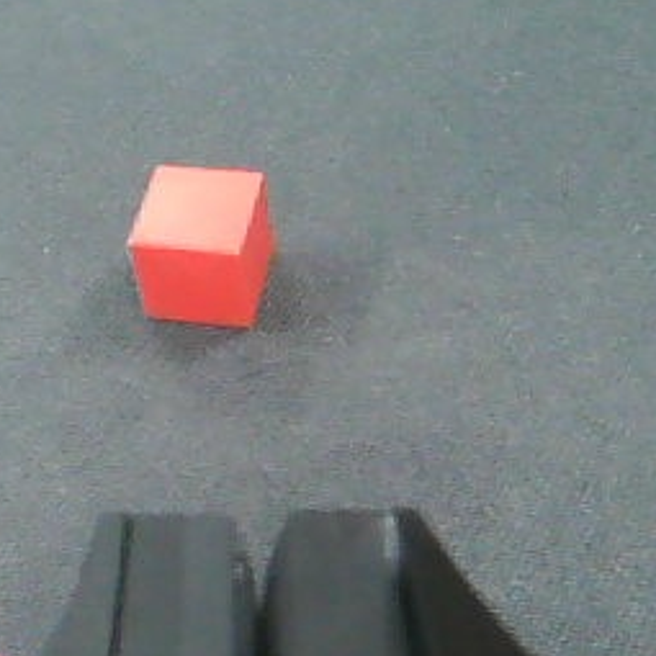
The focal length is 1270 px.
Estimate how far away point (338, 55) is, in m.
0.47
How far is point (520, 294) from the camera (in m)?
0.38
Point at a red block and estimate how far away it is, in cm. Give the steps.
Location: (204, 237)
Edge pixels: (193, 323), (209, 172)
Apparent size = √((209 - 193)² + (323 - 172)²) = 152 px
Actual size ≈ 4.6 cm
Distance = focal length × actual size / apparent size = 1270 × 4.6 / 152 = 38.4 cm
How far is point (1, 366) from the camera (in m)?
0.38
